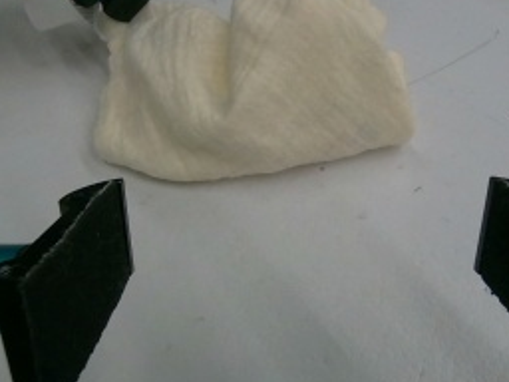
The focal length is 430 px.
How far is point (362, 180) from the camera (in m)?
0.199
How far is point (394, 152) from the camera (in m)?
0.213
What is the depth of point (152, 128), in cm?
19.3
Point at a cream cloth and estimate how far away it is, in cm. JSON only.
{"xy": [265, 92], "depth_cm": 17.7}
